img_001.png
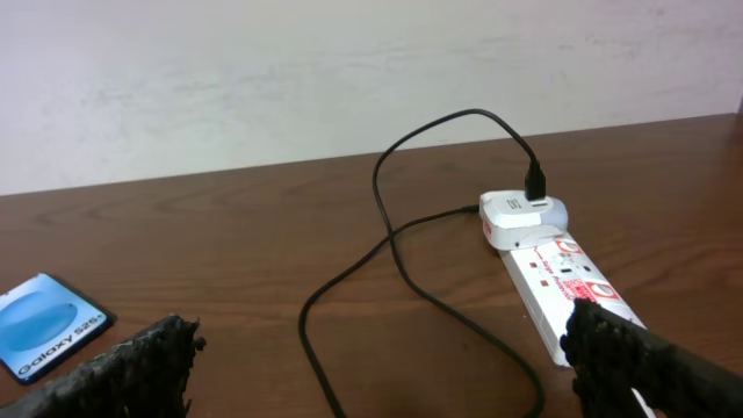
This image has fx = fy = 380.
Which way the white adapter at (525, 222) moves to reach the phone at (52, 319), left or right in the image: left.
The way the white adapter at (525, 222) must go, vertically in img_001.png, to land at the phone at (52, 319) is down.
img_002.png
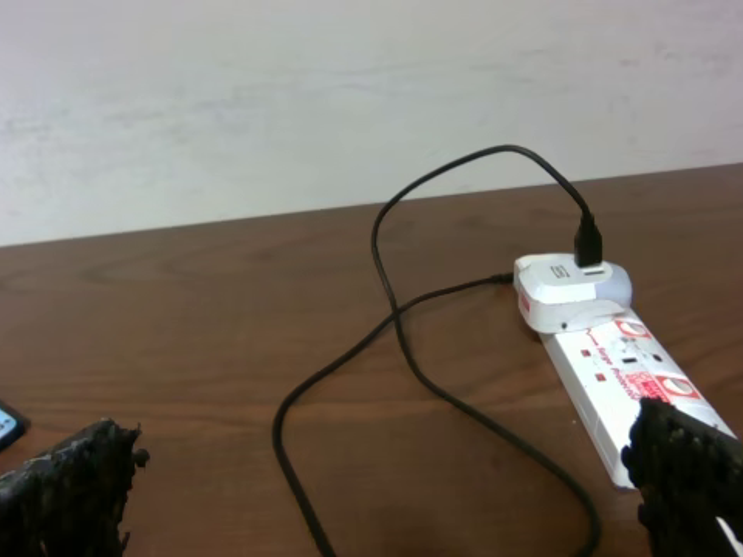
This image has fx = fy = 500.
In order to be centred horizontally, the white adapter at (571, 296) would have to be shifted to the left.
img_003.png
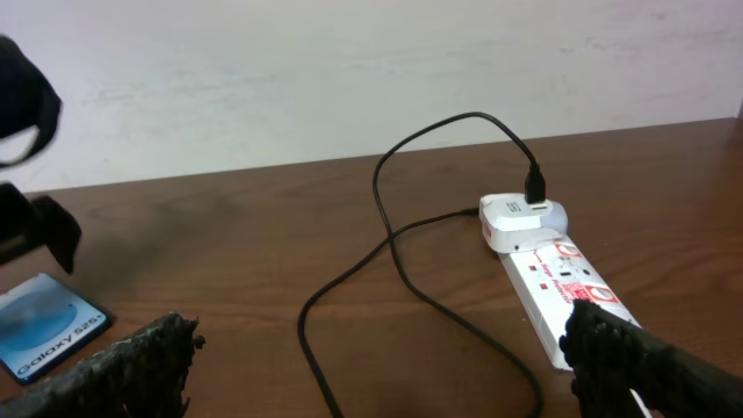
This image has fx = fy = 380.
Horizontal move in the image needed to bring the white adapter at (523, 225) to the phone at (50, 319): left.
